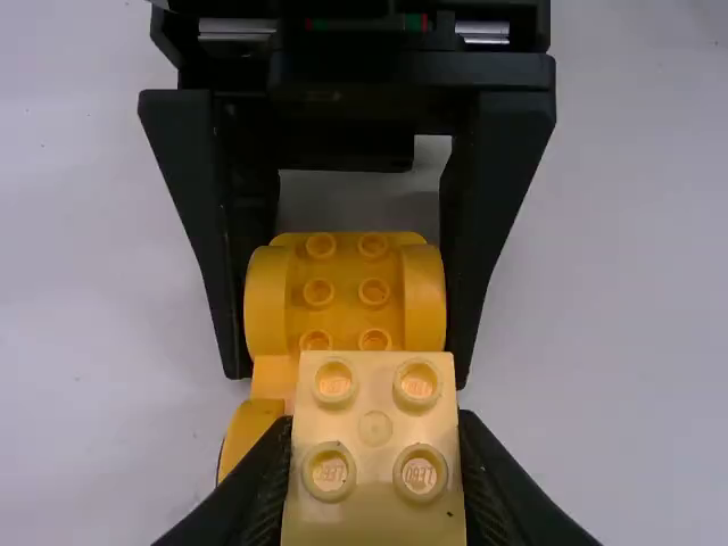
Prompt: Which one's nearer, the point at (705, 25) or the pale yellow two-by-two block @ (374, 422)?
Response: The pale yellow two-by-two block @ (374, 422).

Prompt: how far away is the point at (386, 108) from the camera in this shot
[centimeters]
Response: 11.2 centimeters.

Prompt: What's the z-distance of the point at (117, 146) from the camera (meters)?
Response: 0.192 meters.

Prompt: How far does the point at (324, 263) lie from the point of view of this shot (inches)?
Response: 5.2 inches.

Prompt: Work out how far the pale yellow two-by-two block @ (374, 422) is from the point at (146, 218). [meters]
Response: 0.135 meters.

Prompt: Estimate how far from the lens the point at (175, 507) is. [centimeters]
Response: 12.4 centimeters.

